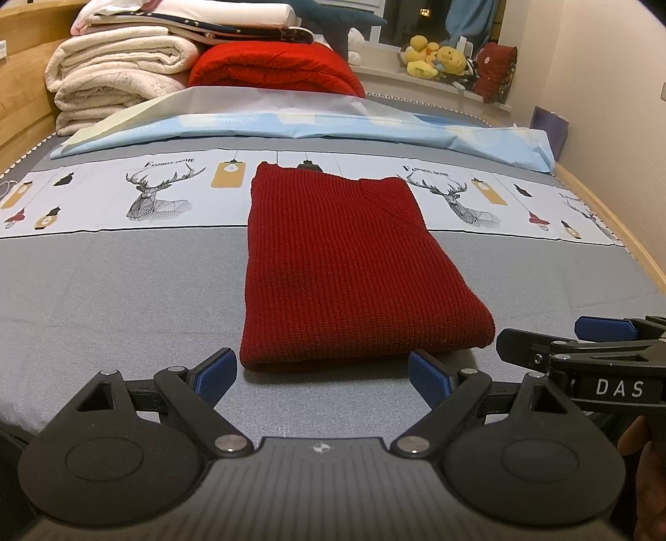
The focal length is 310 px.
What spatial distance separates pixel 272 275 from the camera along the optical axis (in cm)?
30.6

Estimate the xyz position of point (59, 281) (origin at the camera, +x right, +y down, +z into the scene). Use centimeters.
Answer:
(-40.2, 0.6, 34.5)

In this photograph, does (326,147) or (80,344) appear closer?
(80,344)

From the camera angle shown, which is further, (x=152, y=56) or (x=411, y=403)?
(x=152, y=56)

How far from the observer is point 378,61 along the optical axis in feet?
5.939

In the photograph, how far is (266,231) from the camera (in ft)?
1.146

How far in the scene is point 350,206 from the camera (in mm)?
390

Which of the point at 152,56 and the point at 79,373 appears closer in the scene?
the point at 79,373

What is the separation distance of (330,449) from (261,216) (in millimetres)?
342

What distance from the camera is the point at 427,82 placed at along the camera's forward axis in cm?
132.3

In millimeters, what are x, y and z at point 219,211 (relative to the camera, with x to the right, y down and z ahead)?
(-178, -113, 502)

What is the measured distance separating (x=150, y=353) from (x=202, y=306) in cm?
8.8

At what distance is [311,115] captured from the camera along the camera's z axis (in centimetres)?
89.2

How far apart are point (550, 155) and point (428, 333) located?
3.822 ft

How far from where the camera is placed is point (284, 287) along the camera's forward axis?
0.298 metres

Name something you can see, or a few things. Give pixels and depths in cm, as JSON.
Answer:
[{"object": "sweater", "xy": [354, 275], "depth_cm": 30.6}, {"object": "sheet", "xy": [125, 300], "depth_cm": 34.4}, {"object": "light blue cover", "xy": [316, 125], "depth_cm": 85.3}]

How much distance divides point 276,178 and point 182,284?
0.199m

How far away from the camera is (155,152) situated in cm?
67.6
